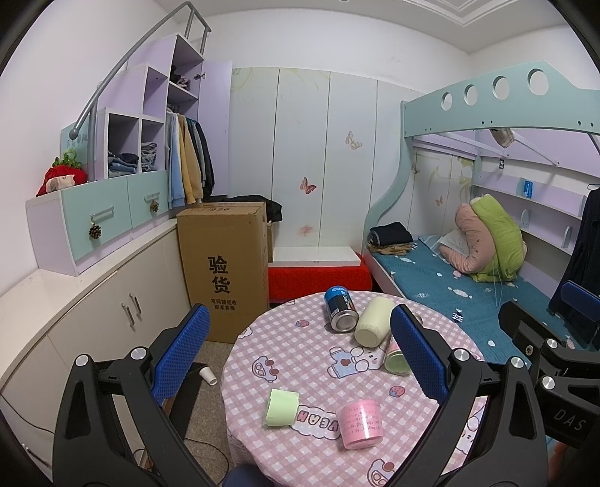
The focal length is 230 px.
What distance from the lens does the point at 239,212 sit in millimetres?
1100

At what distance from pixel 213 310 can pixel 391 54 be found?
95.04 inches

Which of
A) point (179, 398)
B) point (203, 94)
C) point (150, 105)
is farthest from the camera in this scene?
point (203, 94)

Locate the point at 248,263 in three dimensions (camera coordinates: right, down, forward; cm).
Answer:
(-26.2, 11.3, 114.7)

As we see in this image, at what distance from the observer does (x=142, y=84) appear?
27.89 inches

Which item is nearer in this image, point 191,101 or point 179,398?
point 179,398

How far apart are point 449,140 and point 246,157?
176.3 cm

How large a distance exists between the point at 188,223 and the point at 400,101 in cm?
182.8

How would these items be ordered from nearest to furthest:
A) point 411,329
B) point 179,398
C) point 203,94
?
point 411,329
point 179,398
point 203,94

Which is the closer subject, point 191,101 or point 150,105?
point 150,105

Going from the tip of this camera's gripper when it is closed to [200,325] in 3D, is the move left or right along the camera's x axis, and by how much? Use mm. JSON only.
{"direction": "left", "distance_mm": 48}

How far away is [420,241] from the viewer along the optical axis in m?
1.943

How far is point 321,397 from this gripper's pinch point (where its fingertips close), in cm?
30.9

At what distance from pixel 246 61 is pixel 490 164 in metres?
2.326

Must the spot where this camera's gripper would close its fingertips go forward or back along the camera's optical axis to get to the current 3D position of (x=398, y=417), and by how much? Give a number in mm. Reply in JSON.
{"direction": "forward", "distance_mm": 140}

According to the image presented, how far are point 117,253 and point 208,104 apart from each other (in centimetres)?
128.5

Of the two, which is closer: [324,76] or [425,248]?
[324,76]

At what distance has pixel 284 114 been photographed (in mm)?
1554

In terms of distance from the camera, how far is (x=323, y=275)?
61.65 inches

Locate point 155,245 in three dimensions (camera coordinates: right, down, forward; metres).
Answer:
(-0.650, 0.019, 0.892)

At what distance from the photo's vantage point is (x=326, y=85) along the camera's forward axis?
1.488 m

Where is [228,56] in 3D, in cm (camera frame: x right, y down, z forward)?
(-57.9, -148.5, 134.0)

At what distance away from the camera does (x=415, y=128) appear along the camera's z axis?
1.406 metres

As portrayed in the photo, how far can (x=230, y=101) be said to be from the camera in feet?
4.871

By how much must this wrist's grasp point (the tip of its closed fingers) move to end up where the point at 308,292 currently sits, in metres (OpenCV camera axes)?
(0.056, 0.331, 1.472)

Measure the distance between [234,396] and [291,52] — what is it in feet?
6.745

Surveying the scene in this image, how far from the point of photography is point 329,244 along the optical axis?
1.915 meters
